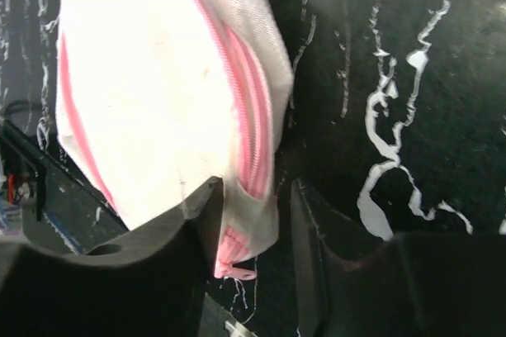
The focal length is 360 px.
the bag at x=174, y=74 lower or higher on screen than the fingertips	higher
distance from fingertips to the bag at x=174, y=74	2 inches
